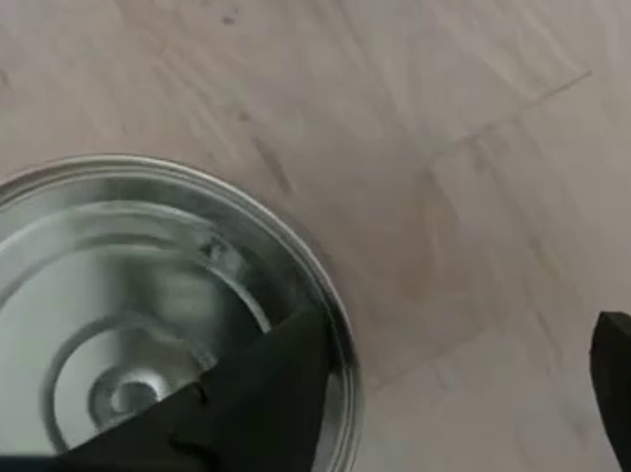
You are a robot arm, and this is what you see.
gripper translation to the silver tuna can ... Left by 0.060 m, up by 0.015 m, back by 0.009 m.
